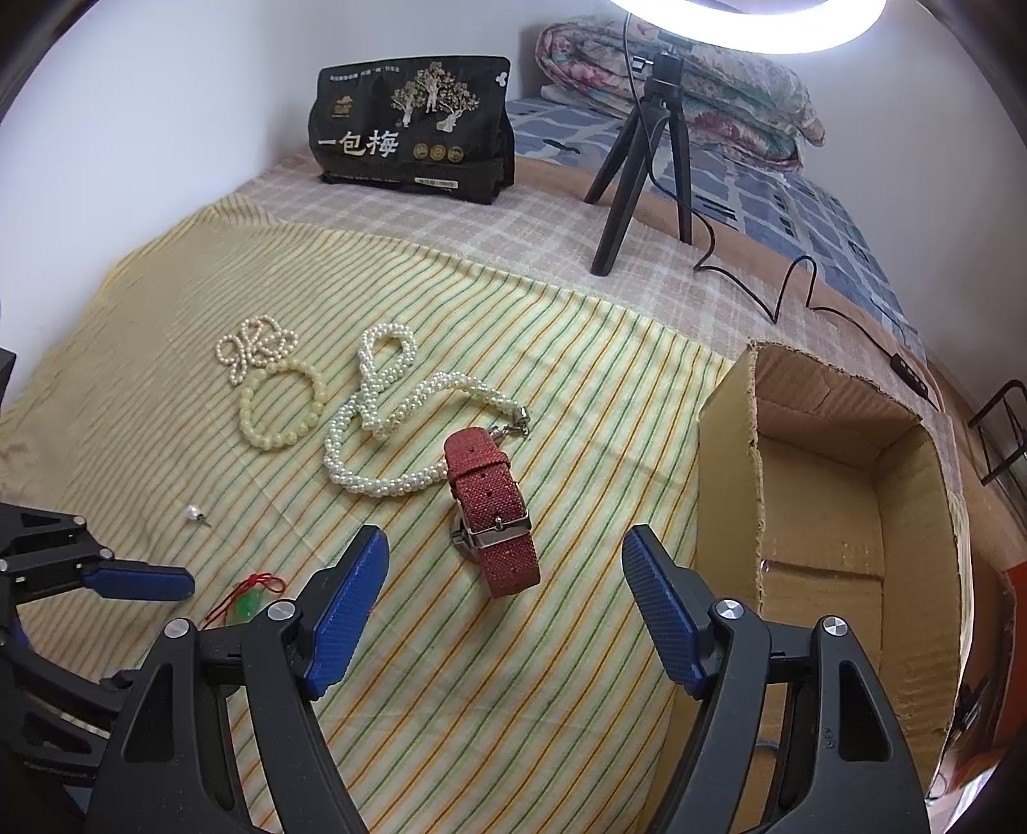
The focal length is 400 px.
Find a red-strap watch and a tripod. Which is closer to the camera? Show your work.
Red-strap watch: pixel (493, 522), depth ≈ 11.9 cm
Tripod: pixel (665, 105), depth ≈ 21.4 cm
Comparison: 11.9 < 21.4
Answer: red-strap watch
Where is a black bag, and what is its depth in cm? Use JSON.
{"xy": [401, 122], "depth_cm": 29.7}
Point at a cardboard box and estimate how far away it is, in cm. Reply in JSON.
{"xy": [825, 499], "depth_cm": 17.6}
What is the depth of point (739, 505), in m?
0.13
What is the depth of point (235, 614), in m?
0.13
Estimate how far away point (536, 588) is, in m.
0.16
